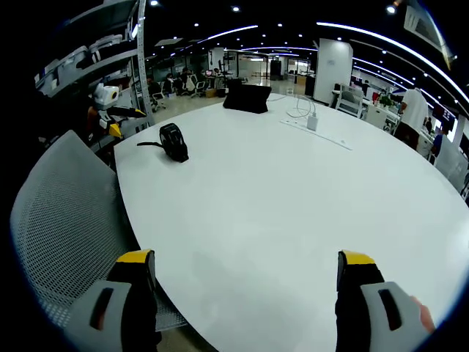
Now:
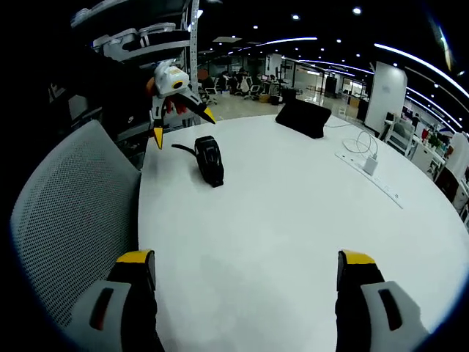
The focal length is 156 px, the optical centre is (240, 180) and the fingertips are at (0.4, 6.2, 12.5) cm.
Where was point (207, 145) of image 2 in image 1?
[171, 129]
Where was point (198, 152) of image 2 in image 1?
[164, 137]
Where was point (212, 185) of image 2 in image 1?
[180, 161]
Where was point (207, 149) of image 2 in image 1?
[171, 132]
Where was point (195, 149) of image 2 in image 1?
[160, 137]
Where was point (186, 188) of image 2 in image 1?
[158, 173]
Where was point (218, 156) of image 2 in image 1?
[180, 137]
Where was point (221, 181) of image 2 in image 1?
[187, 156]
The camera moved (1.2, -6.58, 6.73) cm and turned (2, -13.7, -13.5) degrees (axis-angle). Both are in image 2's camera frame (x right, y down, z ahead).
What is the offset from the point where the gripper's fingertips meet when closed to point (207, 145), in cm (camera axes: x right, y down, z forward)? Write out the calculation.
Match in image 1: (171, 129)
Lens distortion: too large to triangulate
Estimated depth ≈ 29.9 cm
Right of the camera ≈ -6.6 cm
Down from the camera ≈ -6.8 cm
Offset = (right, down, depth) − fingertips = (-6.6, -6.8, 29.9) − (0.4, 6.2, 12.5) = (-7.0, -13.0, 17.4) cm
Between the fingers? no
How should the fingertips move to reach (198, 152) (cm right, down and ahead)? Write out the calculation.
Match in image 1: (164, 137)
Lens distortion: too large to triangulate
Estimated depth ≈ 30.7 cm
Right of the camera ≈ -8.7 cm
Down from the camera ≈ -5.7 cm
Offset = (right, down, depth) − fingertips = (-8.7, -5.7, 30.7) − (0.4, 6.2, 12.5) = (-9.1, -11.9, 18.2) cm
Between the fingers? no
